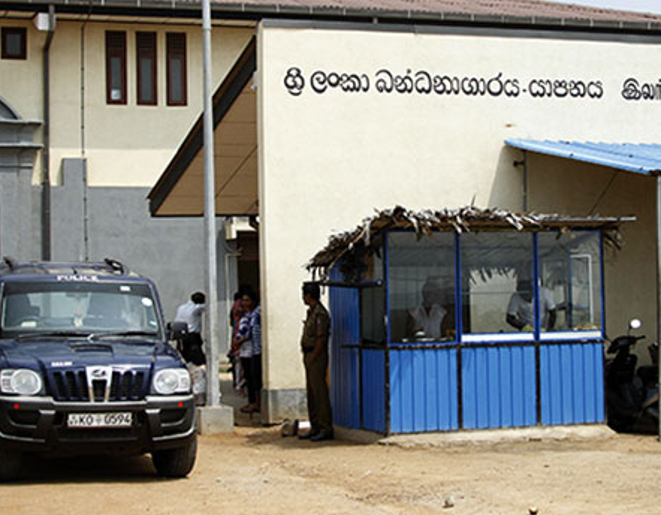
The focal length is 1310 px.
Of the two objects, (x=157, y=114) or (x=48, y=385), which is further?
(x=157, y=114)

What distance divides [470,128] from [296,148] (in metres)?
2.50

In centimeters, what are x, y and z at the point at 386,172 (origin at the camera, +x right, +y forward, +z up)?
(71, 1653, 107)

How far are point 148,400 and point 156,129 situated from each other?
14450mm

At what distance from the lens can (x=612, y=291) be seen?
687 inches

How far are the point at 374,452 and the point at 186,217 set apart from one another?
1232 centimetres

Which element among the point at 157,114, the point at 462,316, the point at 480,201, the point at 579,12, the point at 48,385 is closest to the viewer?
the point at 48,385

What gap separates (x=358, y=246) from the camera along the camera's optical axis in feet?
46.4

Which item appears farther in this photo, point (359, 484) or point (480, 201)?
point (480, 201)

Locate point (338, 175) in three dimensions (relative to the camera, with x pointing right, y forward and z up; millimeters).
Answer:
(100, 16230, 1014)

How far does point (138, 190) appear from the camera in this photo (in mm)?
25010

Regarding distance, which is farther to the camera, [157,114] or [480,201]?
[157,114]

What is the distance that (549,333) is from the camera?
48.3ft

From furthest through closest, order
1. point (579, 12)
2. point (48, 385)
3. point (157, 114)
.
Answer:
point (579, 12), point (157, 114), point (48, 385)

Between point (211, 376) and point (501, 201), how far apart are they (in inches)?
177

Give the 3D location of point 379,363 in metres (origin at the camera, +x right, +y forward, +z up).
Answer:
(0.51, 14.03, -1.12)

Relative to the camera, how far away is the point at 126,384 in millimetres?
11309

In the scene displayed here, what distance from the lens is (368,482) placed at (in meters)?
11.6

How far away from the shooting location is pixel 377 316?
558 inches

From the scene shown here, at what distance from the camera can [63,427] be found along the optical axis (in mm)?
11087

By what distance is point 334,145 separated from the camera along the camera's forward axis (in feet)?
53.2

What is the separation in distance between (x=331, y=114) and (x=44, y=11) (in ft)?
33.2

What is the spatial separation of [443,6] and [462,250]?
52.6 ft
